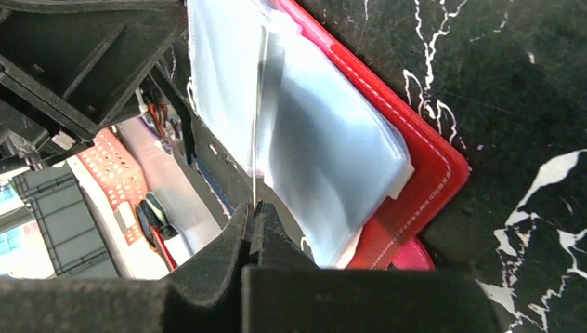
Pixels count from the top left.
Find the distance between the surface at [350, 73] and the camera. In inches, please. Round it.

5 inches

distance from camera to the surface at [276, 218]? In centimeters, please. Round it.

13 centimeters

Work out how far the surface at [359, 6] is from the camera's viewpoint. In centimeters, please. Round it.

12 centimeters

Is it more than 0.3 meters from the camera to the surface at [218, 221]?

yes

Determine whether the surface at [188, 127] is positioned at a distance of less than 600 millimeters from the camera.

yes

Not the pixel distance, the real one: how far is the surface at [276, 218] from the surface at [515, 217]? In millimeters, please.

66 millimeters

